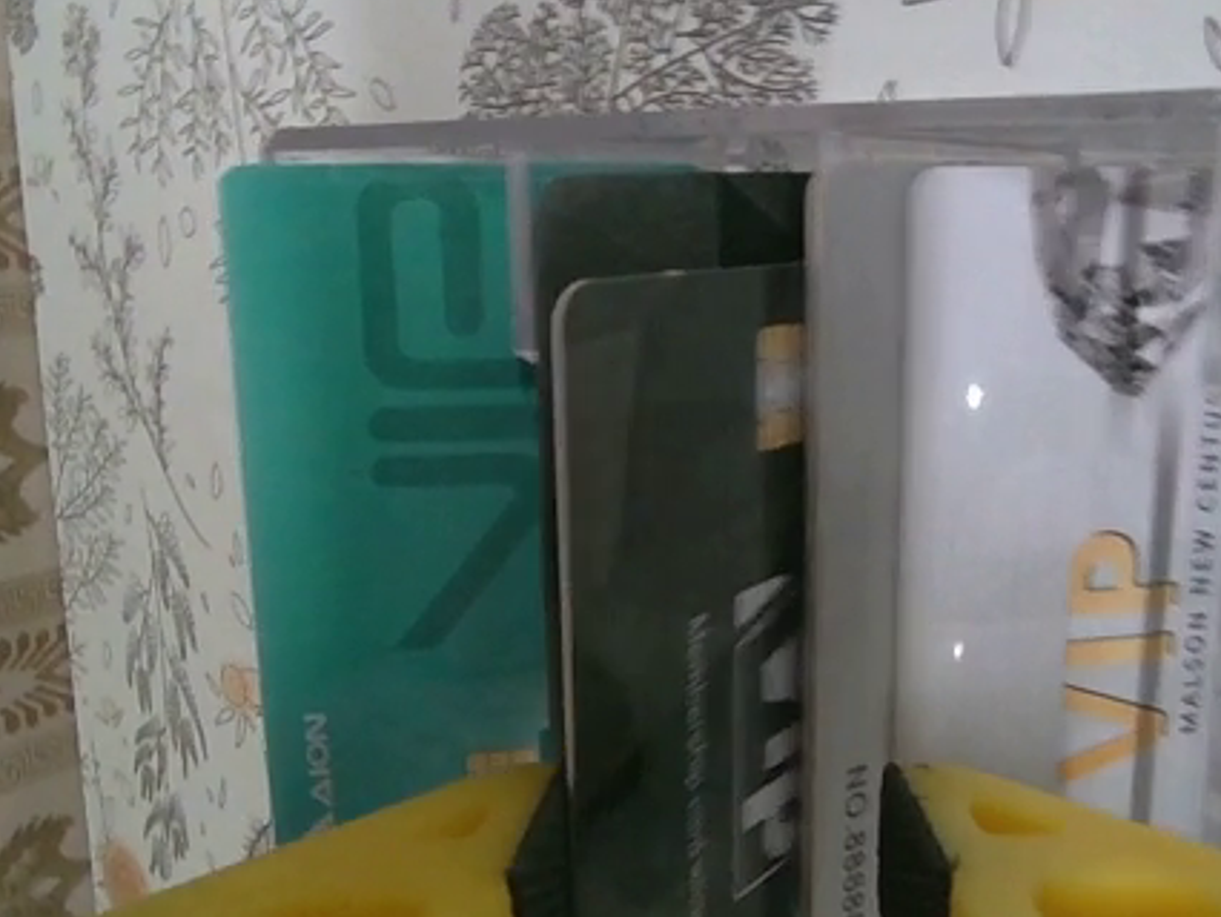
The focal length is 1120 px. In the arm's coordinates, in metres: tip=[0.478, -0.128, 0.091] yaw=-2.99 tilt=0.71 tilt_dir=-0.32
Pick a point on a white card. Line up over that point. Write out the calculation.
White card: pixel (1076, 554)
Spot straight below the gripper: (779, 783)
Error right in the image ≈ 0.017 m
Error up in the image ≈ 0.018 m
Image right, in the arm's axes = (cos(yaw), sin(yaw)) = (cos(-2.99), sin(-2.99)) = (-0.989, -0.151)
Image up, in the arm's axes = (-sin(yaw), cos(yaw)) = (0.151, -0.989)
Move = error right * image right + error up * image up = 0.017 * (-0.989, -0.151) + 0.018 * (0.151, -0.989) = (-0.014, -0.020) m
Target = tip + move = (0.478, -0.128) + (-0.014, -0.020) = (0.464, -0.148) m
Length of the move = sqrt((-0.014)^2 + (-0.020)^2) = 0.024 m
Already lined up (within 0.02 m)? 0.024 >= 0.02, so no
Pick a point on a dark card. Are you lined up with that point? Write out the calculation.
Dark card: pixel (672, 580)
Spot straight below the gripper: (779, 783)
Error right in the image ≈ -0.004 m
Error up in the image ≈ 0.021 m
Image right, in the arm's axes = (cos(yaw), sin(yaw)) = (cos(-2.99), sin(-2.99)) = (-0.989, -0.151)
Image up, in the arm's axes = (-sin(yaw), cos(yaw)) = (0.151, -0.989)
Move = error right * image right + error up * image up = -0.004 * (-0.989, -0.151) + 0.021 * (0.151, -0.989) = (0.007, -0.020) m
Target = tip + move = (0.478, -0.128) + (0.007, -0.020) = (0.485, -0.148) m
Length of the move = sqrt(0.007^2 + (-0.020)^2) = 0.021 m
Lined up (within 0.02 m)? 0.021 >= 0.02, so no
